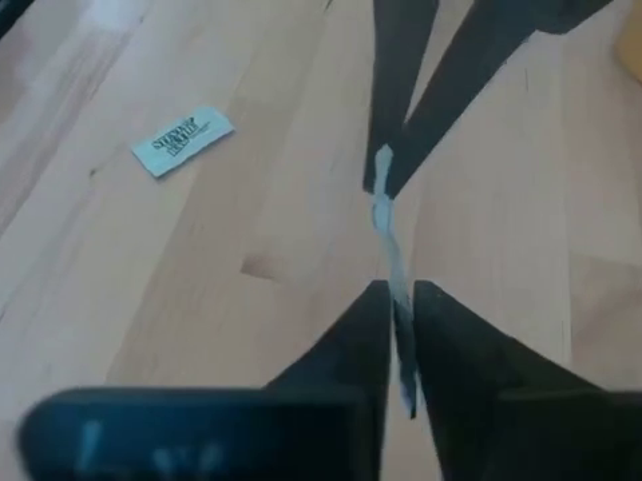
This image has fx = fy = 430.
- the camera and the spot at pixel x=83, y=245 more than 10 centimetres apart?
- yes
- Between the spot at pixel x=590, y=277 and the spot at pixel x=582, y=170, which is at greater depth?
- the spot at pixel x=582, y=170
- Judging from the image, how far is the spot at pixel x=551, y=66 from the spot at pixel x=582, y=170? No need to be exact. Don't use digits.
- ten centimetres
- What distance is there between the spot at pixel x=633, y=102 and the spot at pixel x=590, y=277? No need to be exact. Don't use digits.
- sixteen centimetres
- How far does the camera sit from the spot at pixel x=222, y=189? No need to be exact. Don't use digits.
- twenty-seven centimetres
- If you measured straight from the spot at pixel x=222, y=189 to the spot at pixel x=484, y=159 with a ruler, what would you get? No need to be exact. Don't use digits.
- seventeen centimetres
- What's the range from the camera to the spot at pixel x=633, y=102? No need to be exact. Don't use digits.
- thirty-one centimetres
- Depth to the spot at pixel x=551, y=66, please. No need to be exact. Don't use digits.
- thirty-two centimetres
